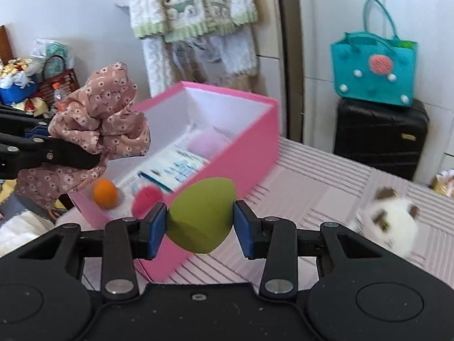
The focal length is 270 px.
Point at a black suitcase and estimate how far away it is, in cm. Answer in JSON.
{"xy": [386, 137], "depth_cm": 75.7}
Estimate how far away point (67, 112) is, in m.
0.17
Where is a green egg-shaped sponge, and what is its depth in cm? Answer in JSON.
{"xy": [200, 212], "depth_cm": 13.7}
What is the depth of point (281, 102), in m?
1.40
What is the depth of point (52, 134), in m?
0.18
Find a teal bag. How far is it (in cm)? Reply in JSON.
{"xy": [374, 68], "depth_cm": 70.6}
